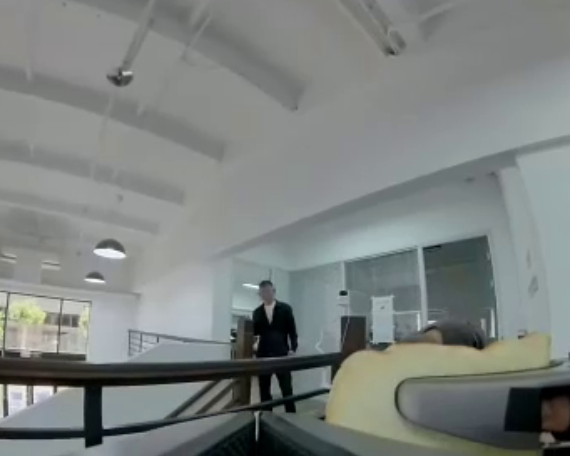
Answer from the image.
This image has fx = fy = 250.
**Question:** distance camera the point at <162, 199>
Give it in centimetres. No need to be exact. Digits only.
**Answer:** 427

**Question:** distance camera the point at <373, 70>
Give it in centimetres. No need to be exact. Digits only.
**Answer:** 223

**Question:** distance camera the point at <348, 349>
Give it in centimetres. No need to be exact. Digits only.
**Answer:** 153

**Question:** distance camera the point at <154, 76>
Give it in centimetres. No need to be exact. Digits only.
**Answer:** 246

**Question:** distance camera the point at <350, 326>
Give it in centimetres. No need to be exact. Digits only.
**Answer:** 161

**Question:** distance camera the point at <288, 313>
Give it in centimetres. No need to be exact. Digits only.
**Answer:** 289

